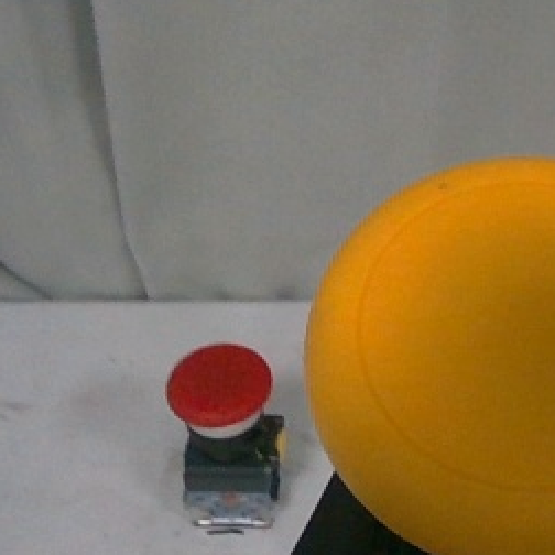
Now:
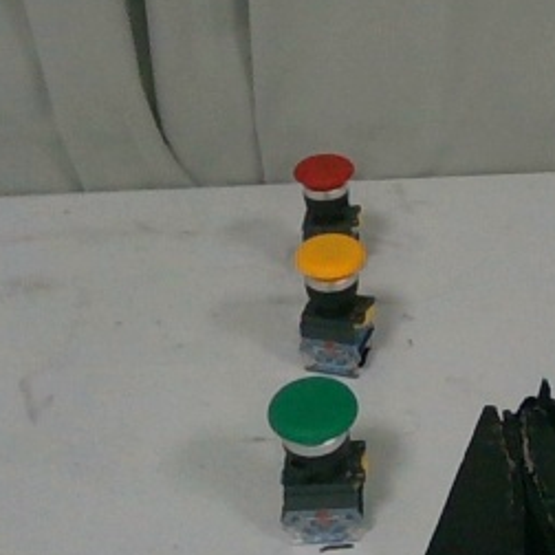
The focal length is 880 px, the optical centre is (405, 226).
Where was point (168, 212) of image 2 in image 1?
out of view
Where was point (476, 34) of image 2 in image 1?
[492, 127]
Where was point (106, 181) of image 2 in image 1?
out of view
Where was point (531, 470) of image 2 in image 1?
on the gripper
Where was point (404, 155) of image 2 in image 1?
hidden
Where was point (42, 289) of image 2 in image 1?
out of view
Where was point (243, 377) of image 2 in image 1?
out of view
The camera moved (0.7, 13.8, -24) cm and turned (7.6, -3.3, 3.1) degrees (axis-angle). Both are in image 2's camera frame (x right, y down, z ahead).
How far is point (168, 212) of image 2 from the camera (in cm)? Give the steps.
In image 1: out of view, so can't triangulate
Depth by eye: about 65.4 cm
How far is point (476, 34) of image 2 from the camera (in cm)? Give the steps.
In image 1: (492, 127)
Lens distortion: small
Without the rotation = (492, 127) rotated by (-7.6, 3.3, -3.1) degrees = (541, 238)
Disparity in y = 238 - 34 = 204 px
Pixels from centre = 238 - 226 = 12 px
Depth = (focal length * move down - pixels from centre * move ahead) / disparity = (880 * 13.8 - 12 * (-24)) / 204 = (12144 - (-288)) / 204 = 12432 / 204 = 60.9 cm
